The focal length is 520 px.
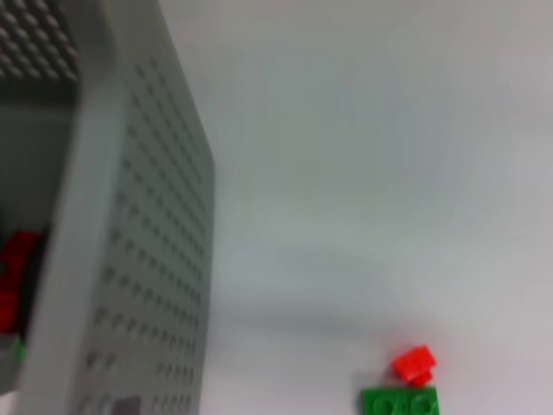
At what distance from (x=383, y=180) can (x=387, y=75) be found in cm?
6.1

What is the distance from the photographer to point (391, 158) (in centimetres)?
26.9

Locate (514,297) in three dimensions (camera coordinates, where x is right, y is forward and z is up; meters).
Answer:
(0.110, 0.240, -0.039)

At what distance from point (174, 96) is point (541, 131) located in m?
0.19

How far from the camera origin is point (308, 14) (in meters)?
0.30

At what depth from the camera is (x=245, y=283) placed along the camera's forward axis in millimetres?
254

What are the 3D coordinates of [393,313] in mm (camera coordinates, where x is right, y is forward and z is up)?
(56, 243, -47)

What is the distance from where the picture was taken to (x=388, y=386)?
0.23 meters

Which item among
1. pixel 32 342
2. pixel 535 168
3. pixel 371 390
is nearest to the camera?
pixel 32 342

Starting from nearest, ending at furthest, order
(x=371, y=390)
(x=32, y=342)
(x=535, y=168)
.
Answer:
(x=32, y=342) → (x=371, y=390) → (x=535, y=168)

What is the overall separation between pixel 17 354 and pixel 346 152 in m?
0.19

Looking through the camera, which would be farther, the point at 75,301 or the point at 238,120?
the point at 238,120

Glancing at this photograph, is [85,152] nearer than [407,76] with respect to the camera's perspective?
Yes

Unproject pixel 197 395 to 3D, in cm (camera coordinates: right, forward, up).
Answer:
(-3.0, 22.0, -7.7)

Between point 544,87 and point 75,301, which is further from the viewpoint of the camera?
point 544,87

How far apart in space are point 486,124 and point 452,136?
0.02m

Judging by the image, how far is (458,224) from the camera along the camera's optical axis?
25.4cm

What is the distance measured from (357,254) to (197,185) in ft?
0.28

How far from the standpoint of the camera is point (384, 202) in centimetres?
26.1

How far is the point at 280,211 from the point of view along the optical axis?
0.27m

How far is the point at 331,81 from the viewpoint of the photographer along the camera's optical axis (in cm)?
28.7

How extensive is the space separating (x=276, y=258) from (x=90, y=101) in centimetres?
15.5

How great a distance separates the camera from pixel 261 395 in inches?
9.32
